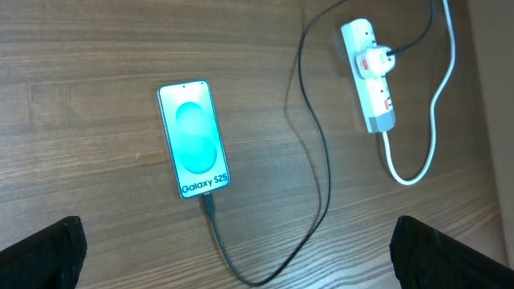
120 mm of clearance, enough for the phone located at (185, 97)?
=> yep
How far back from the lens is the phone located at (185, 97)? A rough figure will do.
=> 41 cm
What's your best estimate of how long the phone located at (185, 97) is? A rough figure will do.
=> 15 cm
